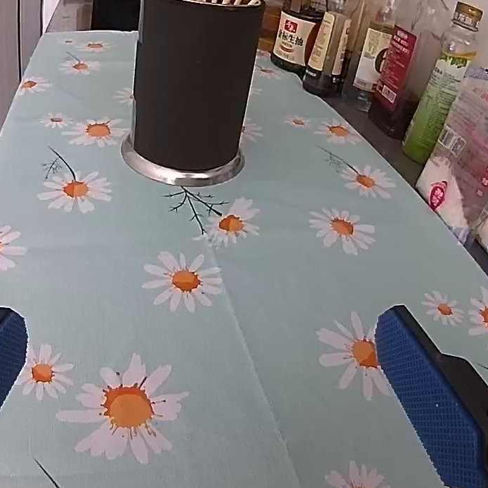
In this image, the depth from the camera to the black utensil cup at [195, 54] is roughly 33 centimetres.
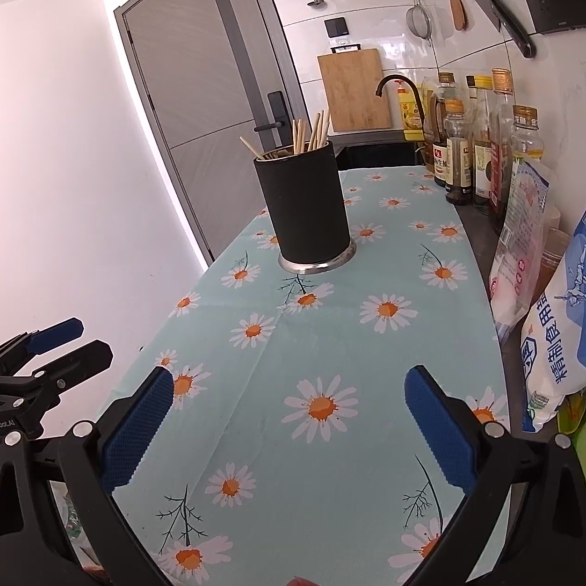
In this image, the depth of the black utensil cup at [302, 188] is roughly 33 centimetres.
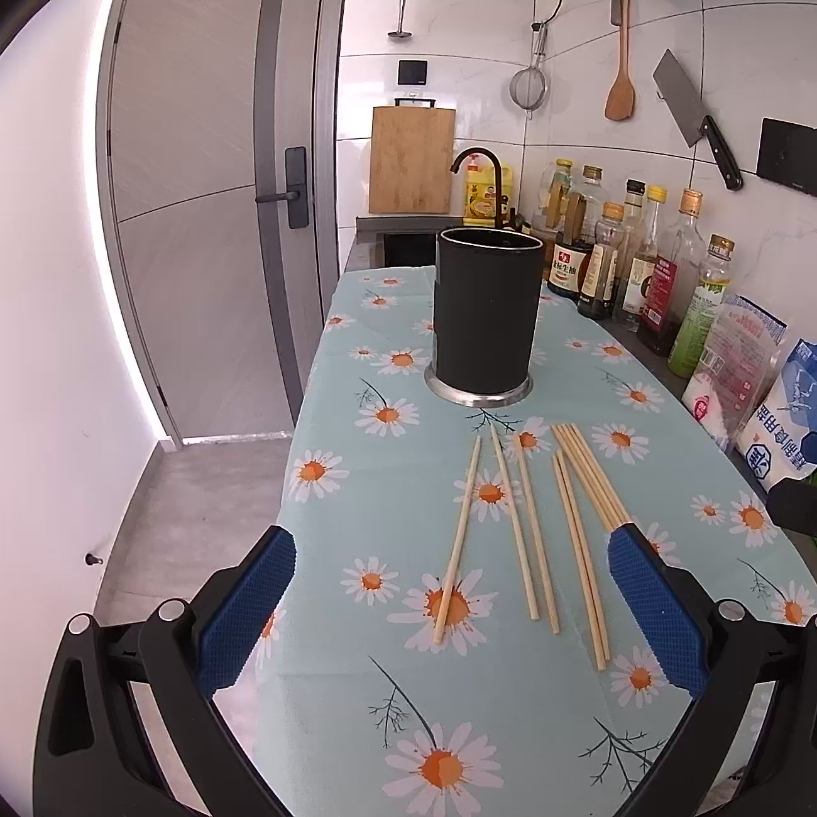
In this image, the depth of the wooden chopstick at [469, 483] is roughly 31 centimetres.
